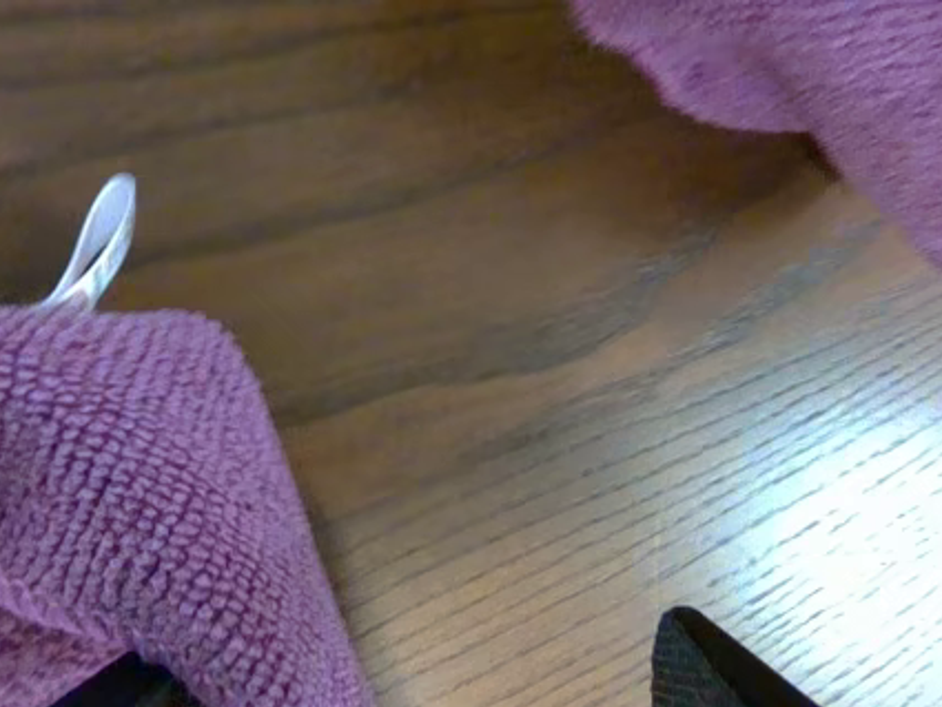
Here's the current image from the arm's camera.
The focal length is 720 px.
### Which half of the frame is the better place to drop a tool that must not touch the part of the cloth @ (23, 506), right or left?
right

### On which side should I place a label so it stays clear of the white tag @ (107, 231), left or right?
right

